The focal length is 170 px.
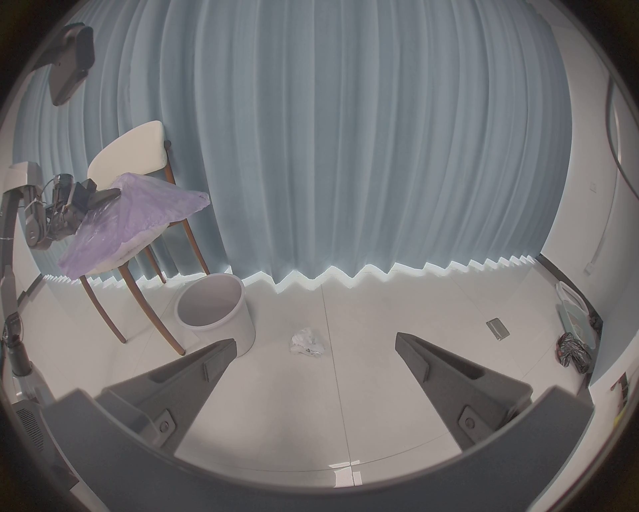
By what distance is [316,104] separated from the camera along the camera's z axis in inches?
17.73

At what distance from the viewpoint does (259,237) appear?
73.9 centimetres

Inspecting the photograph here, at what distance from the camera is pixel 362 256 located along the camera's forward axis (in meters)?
0.812

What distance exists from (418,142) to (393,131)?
10.5 cm

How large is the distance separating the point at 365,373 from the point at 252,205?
2.428 feet

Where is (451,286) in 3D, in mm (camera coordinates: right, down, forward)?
(716, 158, 786)

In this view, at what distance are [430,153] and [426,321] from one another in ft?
2.230

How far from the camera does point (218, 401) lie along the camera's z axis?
1.286 feet

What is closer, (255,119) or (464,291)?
(255,119)

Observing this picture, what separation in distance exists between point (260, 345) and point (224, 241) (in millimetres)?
453

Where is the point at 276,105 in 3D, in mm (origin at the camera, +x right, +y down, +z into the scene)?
(-144, -513, 461)

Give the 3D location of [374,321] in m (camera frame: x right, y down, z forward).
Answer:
(0.225, 0.260, 0.657)

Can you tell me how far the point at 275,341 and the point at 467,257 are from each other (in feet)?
3.740

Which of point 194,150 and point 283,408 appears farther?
point 194,150

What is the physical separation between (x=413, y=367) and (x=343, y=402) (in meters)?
0.509

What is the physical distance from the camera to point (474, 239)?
78.6 cm

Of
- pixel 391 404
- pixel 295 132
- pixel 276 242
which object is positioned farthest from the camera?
pixel 276 242

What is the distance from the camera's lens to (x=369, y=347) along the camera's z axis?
565 mm

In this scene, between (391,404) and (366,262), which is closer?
(391,404)

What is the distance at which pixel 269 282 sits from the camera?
2.747ft

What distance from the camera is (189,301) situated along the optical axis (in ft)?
1.579

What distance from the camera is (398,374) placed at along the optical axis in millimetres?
476

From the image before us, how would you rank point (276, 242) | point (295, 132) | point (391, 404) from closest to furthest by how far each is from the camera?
point (391, 404) → point (295, 132) → point (276, 242)
